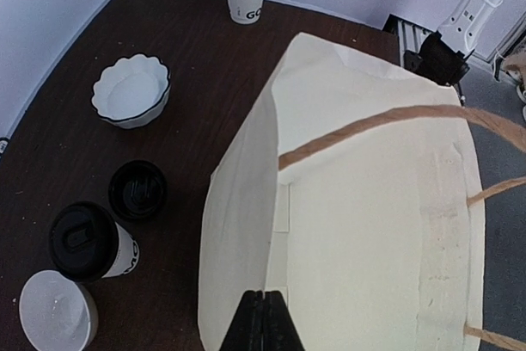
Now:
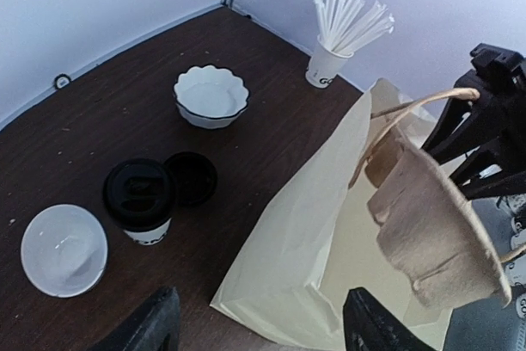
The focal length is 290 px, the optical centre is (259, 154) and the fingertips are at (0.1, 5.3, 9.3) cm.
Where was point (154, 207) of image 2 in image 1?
[93, 254]
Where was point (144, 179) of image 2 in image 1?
[77, 228]
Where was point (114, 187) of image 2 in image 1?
[57, 248]
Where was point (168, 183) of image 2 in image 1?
[96, 224]
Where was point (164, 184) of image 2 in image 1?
[93, 226]
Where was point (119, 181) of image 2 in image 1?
[57, 240]
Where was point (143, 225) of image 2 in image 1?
[97, 271]
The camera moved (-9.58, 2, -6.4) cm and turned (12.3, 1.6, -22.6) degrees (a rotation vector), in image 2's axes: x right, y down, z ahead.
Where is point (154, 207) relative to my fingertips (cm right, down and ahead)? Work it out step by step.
In image 1: (93, 254)
Lens distortion: too large to triangulate
Depth by eye ≈ 28.3 cm
Right of the camera ≈ -10.9 cm
Down from the camera ≈ 5.6 cm
From the fingertips = (right, down, depth) - fingertips = (-10.9, 5.6, 28.3) - (0.1, 5.3, 9.3) = (-11.0, 0.3, 19.0) cm
Between the fingers? no
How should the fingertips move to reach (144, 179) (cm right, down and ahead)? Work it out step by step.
In image 1: (77, 228)
Lens distortion: too large to triangulate
Depth by eye ≈ 29.9 cm
Right of the camera ≈ -12.5 cm
Down from the camera ≈ 2.8 cm
From the fingertips = (right, down, depth) - fingertips = (-12.5, 2.8, 29.9) - (0.1, 5.3, 9.3) = (-12.6, -2.5, 20.6) cm
Between the fingers? no
